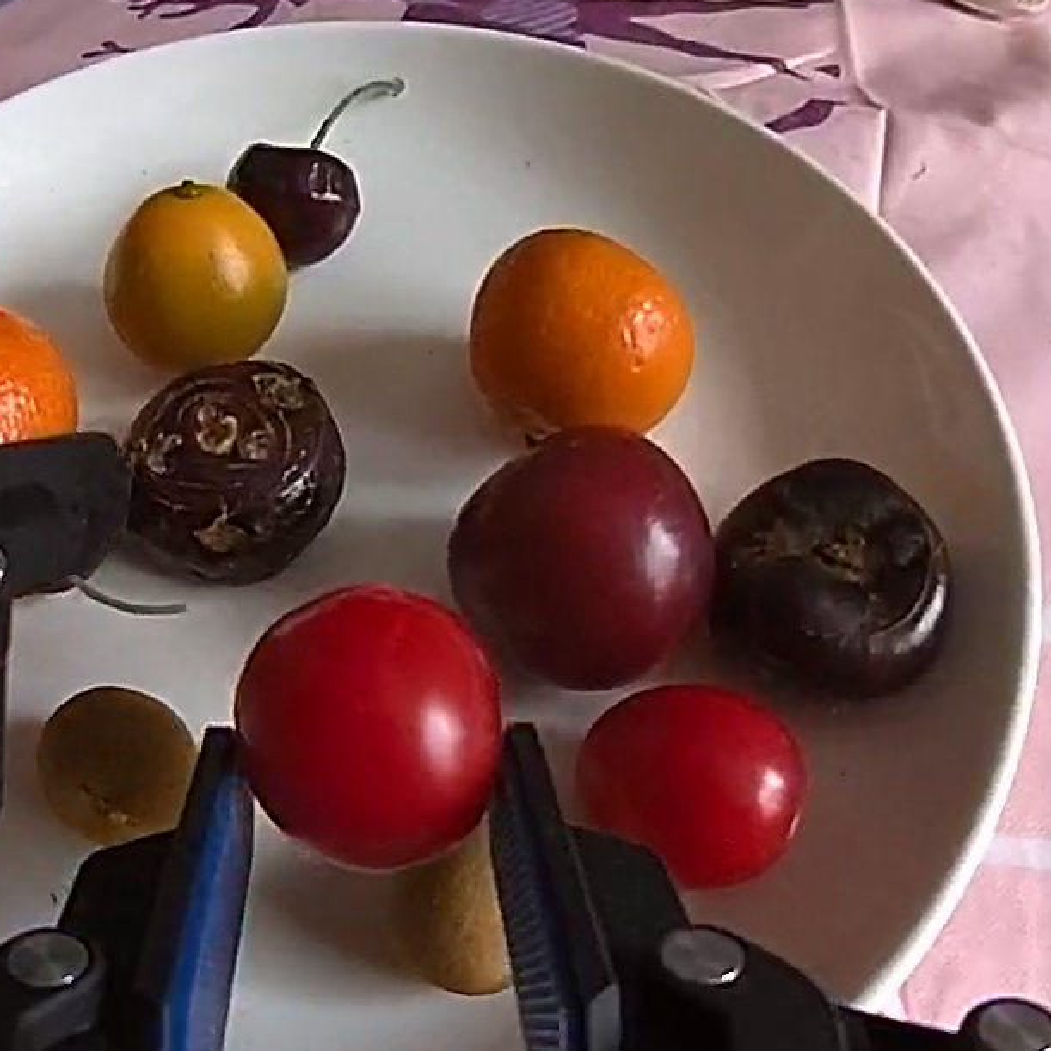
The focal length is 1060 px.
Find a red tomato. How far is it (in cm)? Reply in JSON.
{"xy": [368, 700], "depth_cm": 10.7}
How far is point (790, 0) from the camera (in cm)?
31.0
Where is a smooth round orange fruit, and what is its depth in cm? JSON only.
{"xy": [578, 334], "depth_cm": 17.0}
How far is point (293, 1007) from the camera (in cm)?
14.1
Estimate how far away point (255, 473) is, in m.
0.174
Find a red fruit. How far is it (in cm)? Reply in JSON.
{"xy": [578, 553], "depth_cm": 14.7}
